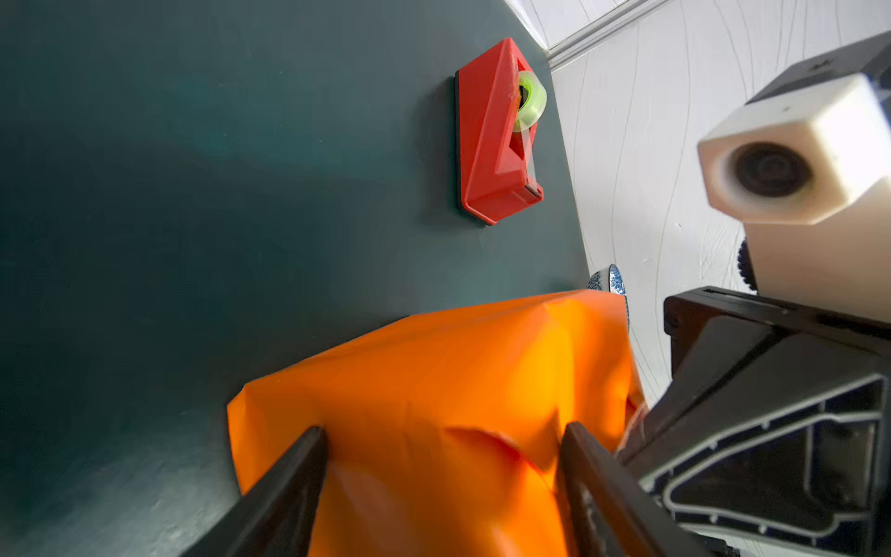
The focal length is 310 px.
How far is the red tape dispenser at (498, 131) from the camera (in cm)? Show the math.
True span ≈ 7.8 cm
Opposite edges: (457, 131), (535, 131)
Span in pixels = 535 - 457 = 78 px
Depth = focal length * true span / span in pixels = 310 * 7.8 / 78 = 31.0 cm
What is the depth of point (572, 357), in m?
0.113
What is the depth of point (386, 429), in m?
0.080
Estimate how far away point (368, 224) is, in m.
0.212
